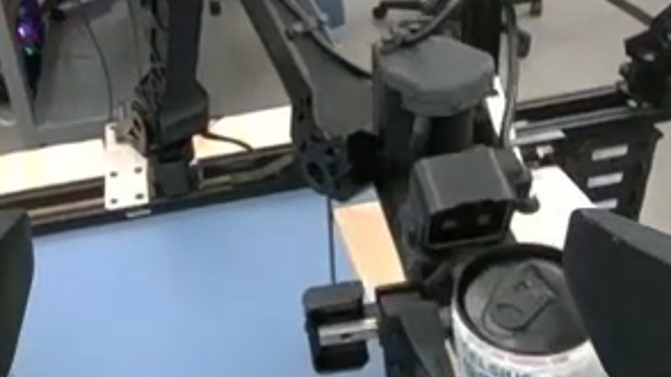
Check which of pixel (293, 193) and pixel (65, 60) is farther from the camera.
Pixel (65, 60) is further away.

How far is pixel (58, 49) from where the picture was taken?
Close to 2.62 meters.

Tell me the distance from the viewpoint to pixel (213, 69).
It's roughly 2.69 meters from the lens.

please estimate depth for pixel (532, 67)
Approximately 2.73 meters.

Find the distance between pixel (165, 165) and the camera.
That's 0.84 meters.

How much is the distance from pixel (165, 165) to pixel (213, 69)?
I'd say 1.91 meters.

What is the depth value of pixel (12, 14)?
2.01 meters, roughly.

